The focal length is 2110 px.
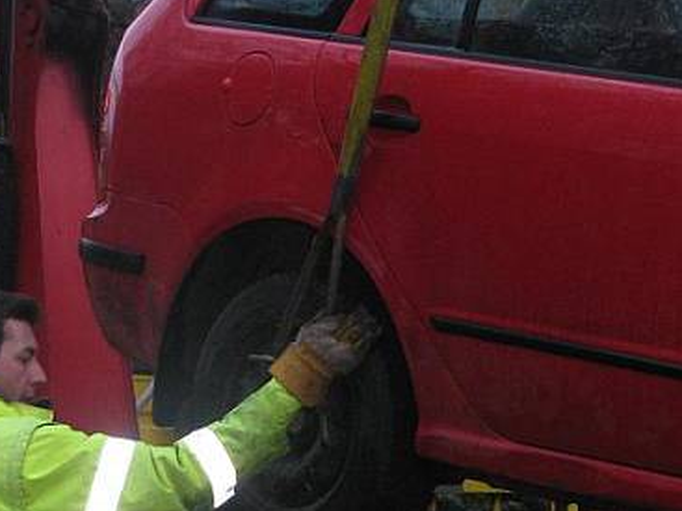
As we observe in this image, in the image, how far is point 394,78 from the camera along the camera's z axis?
4010 millimetres

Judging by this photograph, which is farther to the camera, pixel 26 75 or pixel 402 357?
pixel 26 75

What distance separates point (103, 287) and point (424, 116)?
1030 millimetres

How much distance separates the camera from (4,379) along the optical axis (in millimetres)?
3846

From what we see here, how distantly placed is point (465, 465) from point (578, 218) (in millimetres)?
565

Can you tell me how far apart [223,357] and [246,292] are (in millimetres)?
146

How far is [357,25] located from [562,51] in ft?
1.62

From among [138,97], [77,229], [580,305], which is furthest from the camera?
[77,229]

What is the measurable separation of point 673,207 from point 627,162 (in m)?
0.12

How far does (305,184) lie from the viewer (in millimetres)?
4109

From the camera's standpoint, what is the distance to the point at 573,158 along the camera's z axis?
12.1ft

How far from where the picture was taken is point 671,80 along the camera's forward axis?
12.0ft

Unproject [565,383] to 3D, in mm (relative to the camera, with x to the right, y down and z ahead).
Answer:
(399, 228, 3741)

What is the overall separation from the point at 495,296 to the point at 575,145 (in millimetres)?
321

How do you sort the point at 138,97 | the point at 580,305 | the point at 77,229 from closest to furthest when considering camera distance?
the point at 580,305
the point at 138,97
the point at 77,229

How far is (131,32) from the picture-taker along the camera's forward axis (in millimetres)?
4650

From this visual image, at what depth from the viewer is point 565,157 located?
3687mm

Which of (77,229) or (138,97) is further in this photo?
(77,229)

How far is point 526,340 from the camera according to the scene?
12.4 ft

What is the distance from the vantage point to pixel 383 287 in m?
3.99

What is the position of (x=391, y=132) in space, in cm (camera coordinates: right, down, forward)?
(9, -23, 398)

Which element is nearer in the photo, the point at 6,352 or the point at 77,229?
the point at 6,352

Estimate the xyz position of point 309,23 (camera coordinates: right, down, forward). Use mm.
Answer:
(-64, -470, 4282)
